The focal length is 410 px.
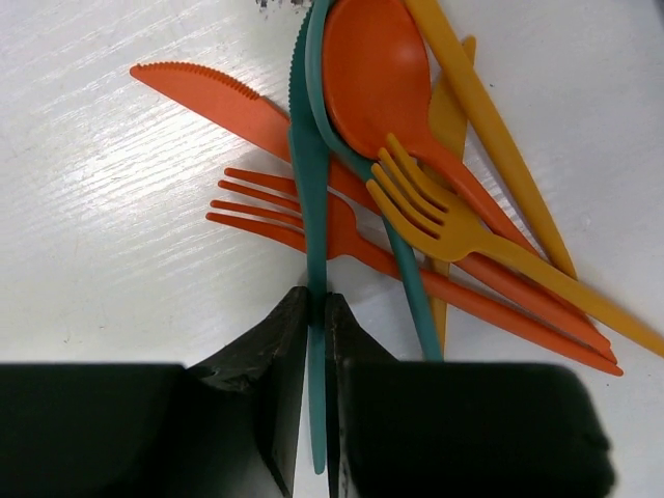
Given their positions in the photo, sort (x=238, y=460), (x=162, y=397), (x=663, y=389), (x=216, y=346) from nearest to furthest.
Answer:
(x=162, y=397) < (x=238, y=460) < (x=216, y=346) < (x=663, y=389)

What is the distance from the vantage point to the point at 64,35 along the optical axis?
0.112 metres

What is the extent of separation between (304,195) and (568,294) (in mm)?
99

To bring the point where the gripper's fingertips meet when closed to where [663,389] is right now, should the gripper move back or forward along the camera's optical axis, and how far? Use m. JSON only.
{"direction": "forward", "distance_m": 0.029}

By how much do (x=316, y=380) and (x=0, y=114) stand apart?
5.34 inches

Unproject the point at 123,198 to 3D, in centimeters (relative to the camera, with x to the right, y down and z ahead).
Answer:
(-6.8, -1.8, 13.2)

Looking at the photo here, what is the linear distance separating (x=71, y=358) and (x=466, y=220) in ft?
0.506

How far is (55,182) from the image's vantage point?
0.128 m

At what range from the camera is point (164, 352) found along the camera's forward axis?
156mm

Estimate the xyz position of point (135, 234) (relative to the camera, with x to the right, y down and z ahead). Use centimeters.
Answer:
(-6.6, -0.6, 13.7)

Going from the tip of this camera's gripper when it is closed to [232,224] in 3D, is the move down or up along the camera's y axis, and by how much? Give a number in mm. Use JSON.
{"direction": "up", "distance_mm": 26}

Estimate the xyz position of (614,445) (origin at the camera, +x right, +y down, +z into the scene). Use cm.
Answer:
(13.4, 9.2, 19.1)

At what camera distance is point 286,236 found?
137 mm

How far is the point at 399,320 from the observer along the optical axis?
0.156 metres

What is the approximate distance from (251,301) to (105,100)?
0.079 metres

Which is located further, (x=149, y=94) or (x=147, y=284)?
(x=147, y=284)

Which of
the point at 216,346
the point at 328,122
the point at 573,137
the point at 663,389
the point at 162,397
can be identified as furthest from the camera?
the point at 663,389

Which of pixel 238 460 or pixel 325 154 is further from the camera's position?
pixel 325 154

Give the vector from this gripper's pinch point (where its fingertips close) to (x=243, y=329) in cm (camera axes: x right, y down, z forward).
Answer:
(-2.7, 1.2, 0.5)

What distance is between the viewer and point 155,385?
0.034m

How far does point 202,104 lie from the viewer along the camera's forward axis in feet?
0.396

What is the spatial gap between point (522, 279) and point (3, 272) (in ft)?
0.597

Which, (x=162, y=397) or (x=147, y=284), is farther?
(x=147, y=284)

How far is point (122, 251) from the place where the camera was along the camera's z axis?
0.139 metres

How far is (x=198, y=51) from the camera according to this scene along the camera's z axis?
11.6 centimetres

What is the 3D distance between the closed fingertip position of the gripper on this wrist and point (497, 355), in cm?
8.0

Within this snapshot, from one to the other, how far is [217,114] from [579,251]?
0.135m
